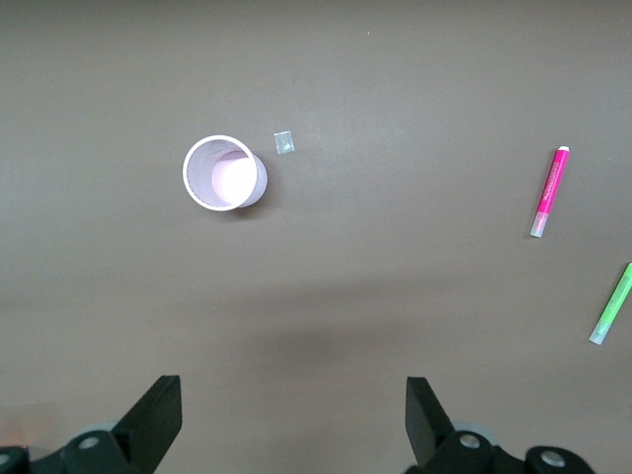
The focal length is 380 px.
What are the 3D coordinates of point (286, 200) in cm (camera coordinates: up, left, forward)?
(5.7, 4.6, 54.4)

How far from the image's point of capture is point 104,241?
0.56 metres

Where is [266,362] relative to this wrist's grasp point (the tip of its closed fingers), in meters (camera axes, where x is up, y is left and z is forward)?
(-0.121, 0.069, 0.411)

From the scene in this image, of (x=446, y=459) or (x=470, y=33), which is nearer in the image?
(x=446, y=459)

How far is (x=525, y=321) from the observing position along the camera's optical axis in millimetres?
562

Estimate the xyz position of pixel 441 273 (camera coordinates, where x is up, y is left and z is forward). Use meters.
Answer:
(-0.046, -0.178, 0.554)

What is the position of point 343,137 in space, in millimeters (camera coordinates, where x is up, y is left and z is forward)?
(144, -33, 532)

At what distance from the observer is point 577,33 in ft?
1.67

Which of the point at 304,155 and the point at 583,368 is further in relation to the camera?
the point at 583,368

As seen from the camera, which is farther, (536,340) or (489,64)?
(536,340)

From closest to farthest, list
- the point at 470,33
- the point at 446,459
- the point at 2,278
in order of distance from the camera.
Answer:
the point at 446,459 < the point at 470,33 < the point at 2,278

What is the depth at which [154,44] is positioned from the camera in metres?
0.52

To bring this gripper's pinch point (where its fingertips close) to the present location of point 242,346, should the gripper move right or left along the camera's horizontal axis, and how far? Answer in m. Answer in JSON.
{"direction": "left", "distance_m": 0.104}

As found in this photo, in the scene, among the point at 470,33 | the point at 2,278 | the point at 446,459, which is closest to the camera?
the point at 446,459

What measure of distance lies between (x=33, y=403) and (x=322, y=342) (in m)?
0.46

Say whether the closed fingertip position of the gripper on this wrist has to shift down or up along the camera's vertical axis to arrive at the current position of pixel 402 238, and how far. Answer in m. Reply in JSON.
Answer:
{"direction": "up", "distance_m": 0.066}

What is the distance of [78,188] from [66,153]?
5.1cm

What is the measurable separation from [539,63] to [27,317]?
822 mm

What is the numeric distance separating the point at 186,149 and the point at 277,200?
147 millimetres

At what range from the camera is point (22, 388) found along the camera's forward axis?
1.918ft

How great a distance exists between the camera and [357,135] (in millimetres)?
531

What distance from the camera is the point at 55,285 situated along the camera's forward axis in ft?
1.85

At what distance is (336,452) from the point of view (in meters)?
0.59

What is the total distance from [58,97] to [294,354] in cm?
49.6

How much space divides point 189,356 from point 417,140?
18.13 inches

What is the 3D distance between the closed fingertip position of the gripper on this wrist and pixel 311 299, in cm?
39.8

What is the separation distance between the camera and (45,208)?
1.805ft
